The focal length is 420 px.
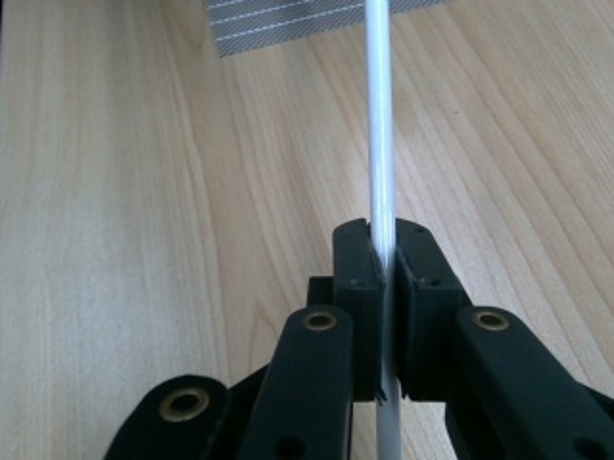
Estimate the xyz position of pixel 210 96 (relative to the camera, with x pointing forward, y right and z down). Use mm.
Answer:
(200, -45, -63)

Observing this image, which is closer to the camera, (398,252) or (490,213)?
(398,252)

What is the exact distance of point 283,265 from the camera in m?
0.161

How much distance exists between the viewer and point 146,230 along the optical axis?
0.566 feet

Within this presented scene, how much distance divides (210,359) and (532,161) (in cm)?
15.0

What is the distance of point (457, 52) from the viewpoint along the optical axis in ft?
0.650

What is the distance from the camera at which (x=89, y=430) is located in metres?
0.143

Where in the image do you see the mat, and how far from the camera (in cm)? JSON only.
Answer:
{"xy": [300, 20], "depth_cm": 21.5}

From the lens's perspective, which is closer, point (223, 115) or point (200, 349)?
point (200, 349)

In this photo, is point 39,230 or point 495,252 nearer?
point 495,252

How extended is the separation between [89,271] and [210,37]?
0.129m

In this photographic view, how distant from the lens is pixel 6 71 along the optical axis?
0.713 ft

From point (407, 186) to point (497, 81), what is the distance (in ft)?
0.240

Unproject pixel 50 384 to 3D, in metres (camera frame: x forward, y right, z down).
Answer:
(0.151, -0.088, 0.053)

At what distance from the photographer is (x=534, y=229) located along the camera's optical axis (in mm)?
157

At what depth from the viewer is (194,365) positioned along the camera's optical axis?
0.488 feet

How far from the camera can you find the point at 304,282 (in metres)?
0.158

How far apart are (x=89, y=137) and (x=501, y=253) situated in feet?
0.605
